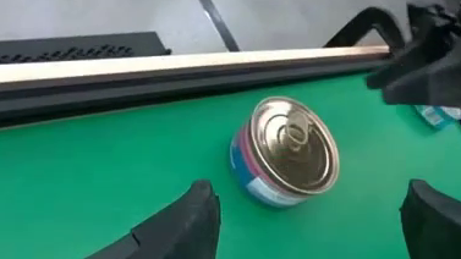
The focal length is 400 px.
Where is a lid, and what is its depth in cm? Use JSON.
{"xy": [295, 145], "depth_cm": 31.5}
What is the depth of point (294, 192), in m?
0.293
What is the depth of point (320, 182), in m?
0.309
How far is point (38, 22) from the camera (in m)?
1.226
